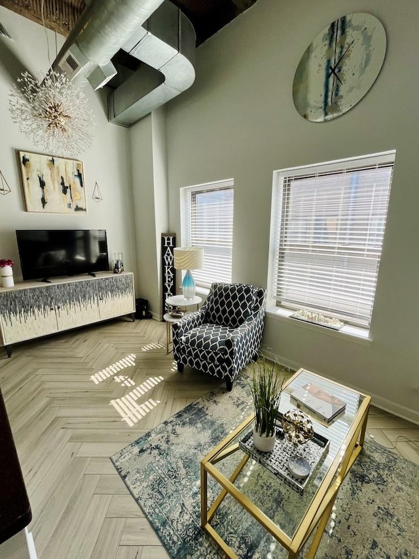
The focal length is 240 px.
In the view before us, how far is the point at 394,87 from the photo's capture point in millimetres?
1774

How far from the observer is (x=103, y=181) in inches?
148

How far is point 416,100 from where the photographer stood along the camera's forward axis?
5.60ft

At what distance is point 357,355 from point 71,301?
3386 mm

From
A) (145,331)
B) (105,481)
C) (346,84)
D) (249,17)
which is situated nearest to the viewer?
(105,481)

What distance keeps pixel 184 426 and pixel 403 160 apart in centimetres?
260

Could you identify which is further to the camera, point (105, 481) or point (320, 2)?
point (320, 2)

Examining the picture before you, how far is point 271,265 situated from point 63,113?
2645 millimetres

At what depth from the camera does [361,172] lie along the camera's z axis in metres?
2.11

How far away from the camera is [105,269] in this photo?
3805mm

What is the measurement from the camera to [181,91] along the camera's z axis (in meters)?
2.93

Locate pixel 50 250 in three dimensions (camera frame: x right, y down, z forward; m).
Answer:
(-2.11, -0.38, 3.22)

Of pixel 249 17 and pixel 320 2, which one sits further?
pixel 249 17

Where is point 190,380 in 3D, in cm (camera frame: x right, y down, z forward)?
(-19, 102, 245)

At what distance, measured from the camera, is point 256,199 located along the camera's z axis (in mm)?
2717

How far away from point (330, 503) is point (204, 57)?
169 inches

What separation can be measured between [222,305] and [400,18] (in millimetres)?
2689

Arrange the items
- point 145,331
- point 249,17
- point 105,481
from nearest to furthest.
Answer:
point 105,481, point 249,17, point 145,331

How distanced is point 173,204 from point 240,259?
1.55m

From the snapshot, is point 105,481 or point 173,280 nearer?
point 105,481

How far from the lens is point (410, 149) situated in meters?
1.77

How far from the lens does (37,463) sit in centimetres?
159

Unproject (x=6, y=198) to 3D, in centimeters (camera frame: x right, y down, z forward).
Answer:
(-252, -101, 300)
